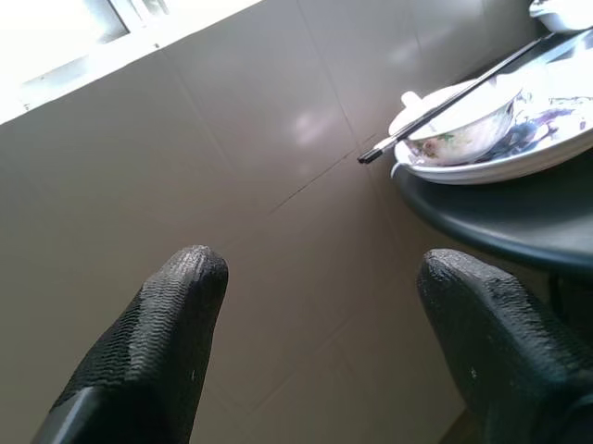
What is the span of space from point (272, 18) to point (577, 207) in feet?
1.264

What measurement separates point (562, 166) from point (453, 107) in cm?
12.8

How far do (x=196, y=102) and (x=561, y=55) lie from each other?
1.650 ft

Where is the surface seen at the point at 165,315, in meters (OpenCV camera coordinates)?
(-0.024, 0.016, 0.066)

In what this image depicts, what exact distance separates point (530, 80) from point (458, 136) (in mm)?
160

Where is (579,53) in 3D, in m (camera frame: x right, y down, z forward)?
(0.375, -0.229, 0.498)

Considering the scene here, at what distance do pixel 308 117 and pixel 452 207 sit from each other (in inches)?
9.66

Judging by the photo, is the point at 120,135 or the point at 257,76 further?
the point at 257,76

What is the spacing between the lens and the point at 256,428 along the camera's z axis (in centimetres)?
54.6

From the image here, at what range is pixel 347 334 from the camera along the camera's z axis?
60.8 centimetres

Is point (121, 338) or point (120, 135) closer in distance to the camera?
point (121, 338)

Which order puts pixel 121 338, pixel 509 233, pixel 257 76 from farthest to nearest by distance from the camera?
1. pixel 257 76
2. pixel 509 233
3. pixel 121 338

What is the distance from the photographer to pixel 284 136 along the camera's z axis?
1.611 ft

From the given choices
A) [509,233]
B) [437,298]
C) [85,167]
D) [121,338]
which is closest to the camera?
[121,338]

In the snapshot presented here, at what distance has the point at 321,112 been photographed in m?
0.513

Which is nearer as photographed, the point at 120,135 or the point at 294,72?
the point at 120,135

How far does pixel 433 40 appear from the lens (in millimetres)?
605

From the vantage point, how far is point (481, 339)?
0.072m

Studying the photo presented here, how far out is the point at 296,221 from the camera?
52.1cm

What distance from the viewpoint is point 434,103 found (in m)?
0.430

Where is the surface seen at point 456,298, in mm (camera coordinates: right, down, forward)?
(34, 16, 82)

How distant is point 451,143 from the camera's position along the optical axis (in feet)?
1.147

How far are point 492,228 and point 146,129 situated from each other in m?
0.348
